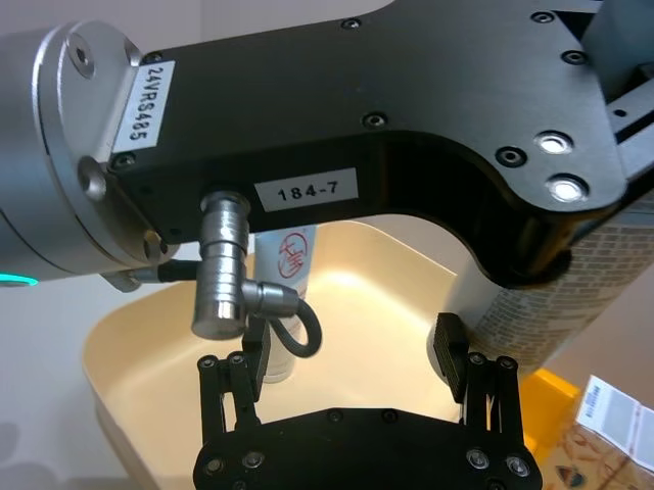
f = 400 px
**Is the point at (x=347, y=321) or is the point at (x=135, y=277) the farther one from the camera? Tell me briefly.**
The point at (x=347, y=321).

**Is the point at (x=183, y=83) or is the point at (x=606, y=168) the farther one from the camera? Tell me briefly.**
The point at (x=183, y=83).

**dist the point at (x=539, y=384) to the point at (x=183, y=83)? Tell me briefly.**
I get 14.9 inches.

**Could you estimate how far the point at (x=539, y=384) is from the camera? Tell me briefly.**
Maybe 14.0 inches.

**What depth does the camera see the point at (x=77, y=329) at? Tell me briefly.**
The point at (x=77, y=329) sits about 15.7 inches away.

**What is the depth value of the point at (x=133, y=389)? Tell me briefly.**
Approximately 14.0 inches.

